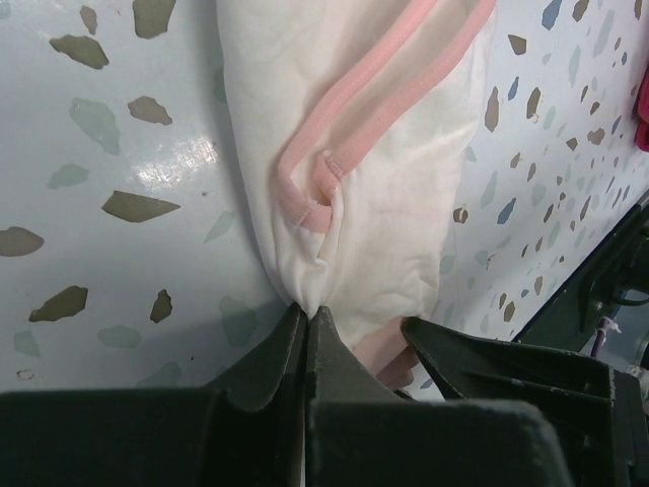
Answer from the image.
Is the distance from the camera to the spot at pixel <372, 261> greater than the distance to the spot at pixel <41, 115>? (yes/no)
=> yes
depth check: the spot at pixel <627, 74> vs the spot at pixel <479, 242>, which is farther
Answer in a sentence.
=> Comparing the spot at pixel <627, 74> with the spot at pixel <479, 242>, the object at greater depth is the spot at pixel <627, 74>.
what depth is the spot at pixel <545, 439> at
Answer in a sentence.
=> Relative to the camera, the spot at pixel <545, 439> sits at a depth of 3.2 cm.
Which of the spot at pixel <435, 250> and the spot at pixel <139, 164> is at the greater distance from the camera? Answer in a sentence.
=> Of the spot at pixel <435, 250> and the spot at pixel <139, 164>, the camera is farther from the spot at pixel <435, 250>.
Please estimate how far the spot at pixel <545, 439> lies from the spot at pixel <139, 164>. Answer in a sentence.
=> Taking depth into account, the spot at pixel <545, 439> and the spot at pixel <139, 164> are 10.2 cm apart.
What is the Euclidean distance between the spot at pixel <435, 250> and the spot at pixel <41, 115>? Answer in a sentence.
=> The Euclidean distance from the spot at pixel <435, 250> to the spot at pixel <41, 115> measures 13.5 cm.
